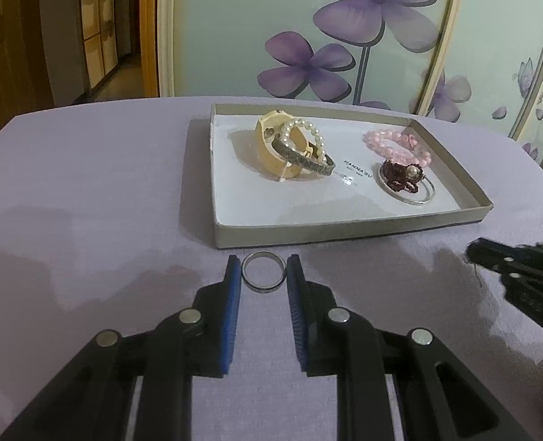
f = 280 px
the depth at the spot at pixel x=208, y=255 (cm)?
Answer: 19.3cm.
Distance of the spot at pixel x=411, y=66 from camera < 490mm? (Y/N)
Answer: N.
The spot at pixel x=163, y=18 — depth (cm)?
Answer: 48.3cm.
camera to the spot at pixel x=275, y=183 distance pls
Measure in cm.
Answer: 25.3cm.
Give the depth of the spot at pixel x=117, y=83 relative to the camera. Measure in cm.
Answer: 234.1cm.
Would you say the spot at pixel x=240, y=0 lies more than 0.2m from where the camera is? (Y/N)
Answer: Y.
